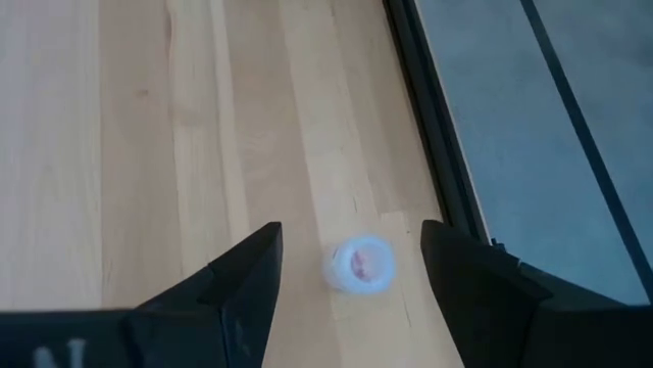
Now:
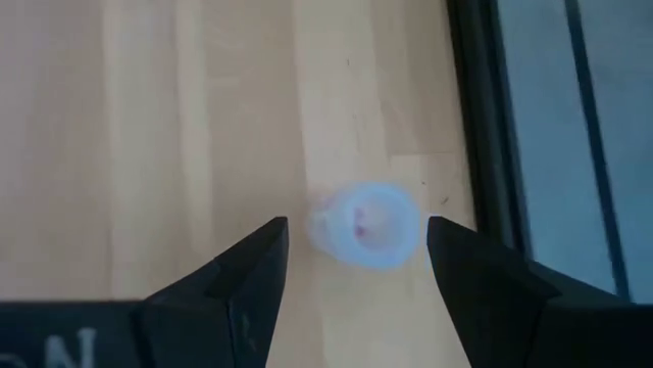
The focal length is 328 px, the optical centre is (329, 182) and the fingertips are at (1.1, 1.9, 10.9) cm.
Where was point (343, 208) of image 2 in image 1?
[344, 253]
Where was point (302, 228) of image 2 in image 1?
[320, 274]
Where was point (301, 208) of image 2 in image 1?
[318, 259]
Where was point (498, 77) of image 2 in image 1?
[451, 146]
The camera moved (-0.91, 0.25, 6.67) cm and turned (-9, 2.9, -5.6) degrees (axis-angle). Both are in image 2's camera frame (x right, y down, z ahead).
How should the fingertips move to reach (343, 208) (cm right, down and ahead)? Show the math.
In image 1: (344, 253)
Lens distortion: small
Without the rotation = (344, 253) rotated by (9, -2.9, 5.6) degrees = (323, 201)
Parallax in x = 323 - 343 = -20 px
Pixels from centre = 323 - 329 = -6 px
Depth = (focal length * move right - pixels from centre * move ahead) / parallax = (328 * (-0.91) - (-6) * 6.67) / (-20) = (-298.48 - (-40.02)) / (-20) = -258.46 / (-20) = 12.9 cm
Right of the camera = (x - centre x) * depth / focal length = (343 - 329) * 12.9 / 328 = 0.6 cm
Down from the camera = (y - centre y) * depth / focal length = (208 - 182) * 12.9 / 328 = 1.0 cm
Offset = (right, down, depth) - fingertips = (0.6, 1.0, 12.9) - (1.1, 1.9, 10.9) = (-0.5, -0.9, 2.0) cm
Would closing now pinch that exact spot? no
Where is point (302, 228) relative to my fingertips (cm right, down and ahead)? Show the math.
In image 1: (320, 274)
Lens distortion: small
Without the rotation = (320, 274) rotated by (9, -2.9, 5.6) degrees = (298, 219)
Parallax in y = 219 - 228 = -9 px, too small to triangulate
Depth: about 16.8 cm
Right of the camera = (x - centre x) * depth / focal length = (302 - 329) * 16.8 / 328 = -1.4 cm
Down from the camera = (y - centre y) * depth / focal length = (228 - 182) * 16.8 / 328 = 2.4 cm
Offset = (right, down, depth) - fingertips = (-1.4, 2.4, 16.8) - (1.1, 1.9, 10.9) = (-2.5, 0.5, 5.9) cm
Would closing now pinch that exact spot? no
